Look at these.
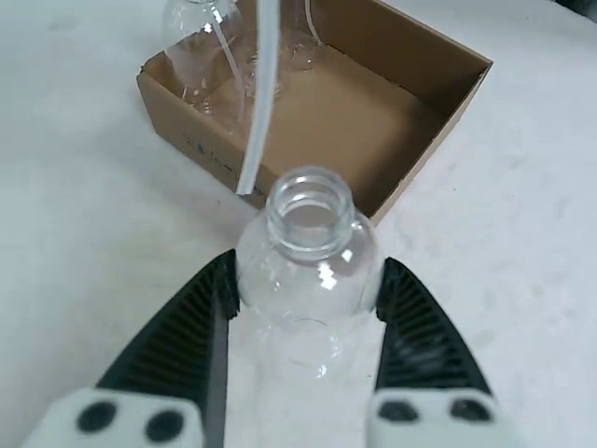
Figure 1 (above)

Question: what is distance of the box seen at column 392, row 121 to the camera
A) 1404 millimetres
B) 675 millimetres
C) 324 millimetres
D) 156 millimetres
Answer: C

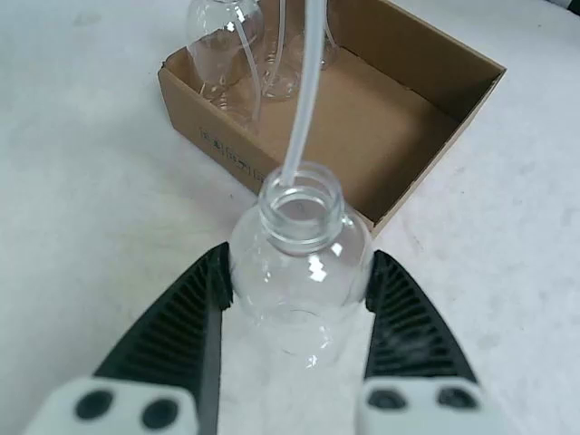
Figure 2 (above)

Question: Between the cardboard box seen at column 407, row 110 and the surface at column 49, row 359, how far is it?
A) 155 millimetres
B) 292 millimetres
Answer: B

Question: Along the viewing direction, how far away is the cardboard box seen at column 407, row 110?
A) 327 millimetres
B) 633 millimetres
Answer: A

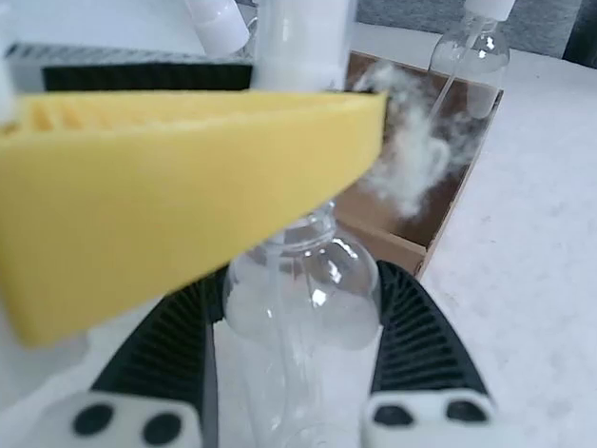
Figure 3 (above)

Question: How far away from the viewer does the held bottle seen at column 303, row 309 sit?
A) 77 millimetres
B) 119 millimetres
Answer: B

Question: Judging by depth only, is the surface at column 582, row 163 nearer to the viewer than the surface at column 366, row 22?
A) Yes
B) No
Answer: A

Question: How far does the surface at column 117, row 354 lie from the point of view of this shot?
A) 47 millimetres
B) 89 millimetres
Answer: B

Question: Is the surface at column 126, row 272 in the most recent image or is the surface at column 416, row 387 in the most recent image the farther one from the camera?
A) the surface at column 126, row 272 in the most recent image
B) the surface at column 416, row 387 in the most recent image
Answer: B

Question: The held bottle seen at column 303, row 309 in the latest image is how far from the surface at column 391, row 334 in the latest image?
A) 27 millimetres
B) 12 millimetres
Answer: A

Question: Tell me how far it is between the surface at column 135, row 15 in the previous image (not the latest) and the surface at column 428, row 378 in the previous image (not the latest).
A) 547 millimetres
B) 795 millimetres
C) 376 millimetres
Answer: C

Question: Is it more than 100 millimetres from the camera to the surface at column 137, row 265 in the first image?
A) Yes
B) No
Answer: A

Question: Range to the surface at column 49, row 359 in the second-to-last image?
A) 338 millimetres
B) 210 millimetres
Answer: B

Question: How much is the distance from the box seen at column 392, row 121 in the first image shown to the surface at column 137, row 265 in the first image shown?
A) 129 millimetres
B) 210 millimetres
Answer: B

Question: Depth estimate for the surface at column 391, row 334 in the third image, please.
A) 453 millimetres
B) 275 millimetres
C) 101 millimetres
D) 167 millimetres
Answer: C

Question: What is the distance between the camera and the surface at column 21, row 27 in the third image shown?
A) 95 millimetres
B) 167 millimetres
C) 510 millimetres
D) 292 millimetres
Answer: C

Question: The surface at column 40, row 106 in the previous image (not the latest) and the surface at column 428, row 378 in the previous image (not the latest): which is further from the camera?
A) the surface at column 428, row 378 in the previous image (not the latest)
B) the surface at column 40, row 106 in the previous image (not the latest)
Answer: B

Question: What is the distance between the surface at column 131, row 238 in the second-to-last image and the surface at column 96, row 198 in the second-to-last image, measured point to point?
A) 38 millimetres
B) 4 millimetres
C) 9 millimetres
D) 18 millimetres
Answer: A

